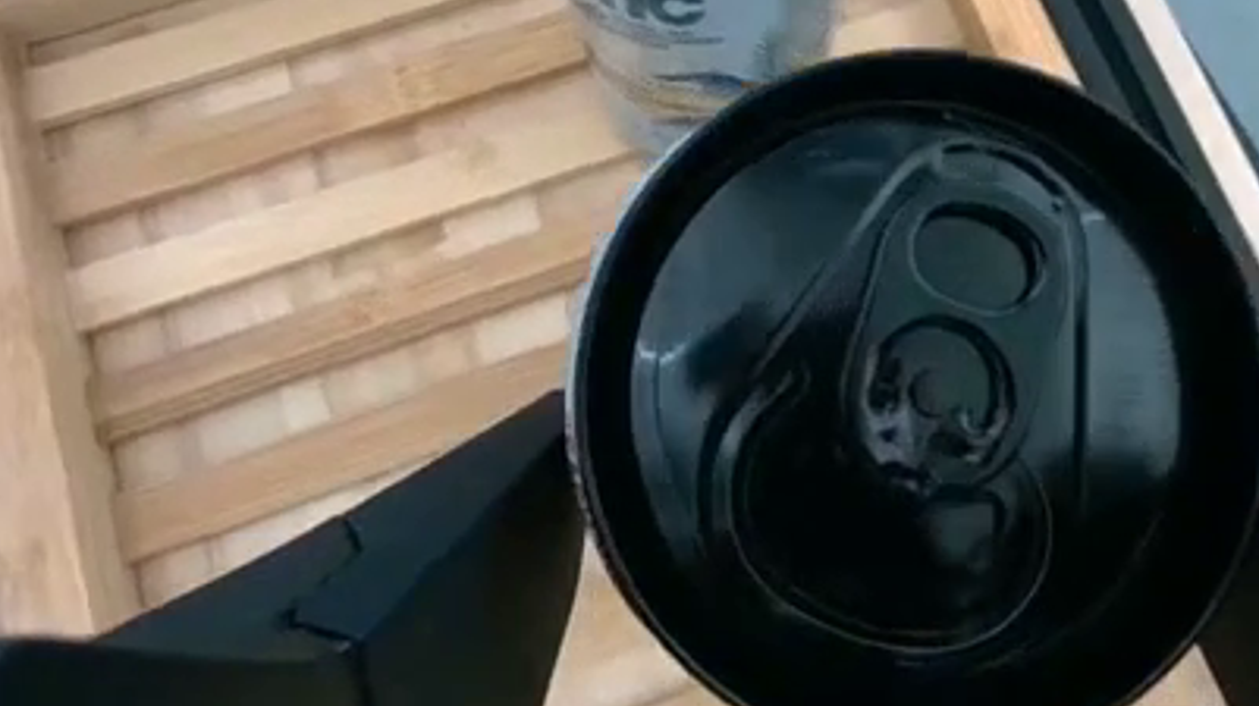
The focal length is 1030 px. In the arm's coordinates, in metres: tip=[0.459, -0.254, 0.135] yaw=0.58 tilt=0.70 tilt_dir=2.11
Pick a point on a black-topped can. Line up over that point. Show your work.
Black-topped can: at (921, 403)
Going straight down, the gripper lands at: (880, 426)
Offset right in the image ≈ -0.001 m
Offset up in the image ≈ -0.003 m
Image right, in the arm's axes = (cos(yaw), sin(yaw)) = (cos(0.58), sin(0.58)) = (0.836, 0.548)
Image up, in the arm's axes = (-sin(yaw), cos(yaw)) = (-0.548, 0.836)
Move = offset right * image right + offset up * image up = -0.001 * (0.836, 0.548) + (-0.003) * (-0.548, 0.836) = (0.001, -0.003) m
New position = tip + move = (0.459, -0.254) + (0.001, -0.003) = (0.460, -0.257) m
Length of the move = sqrt(0.001^2 + (-0.003)^2) = 0.003 m
Lined up before the move (within 0.02 m)? 0.003 < 0.02, so yes
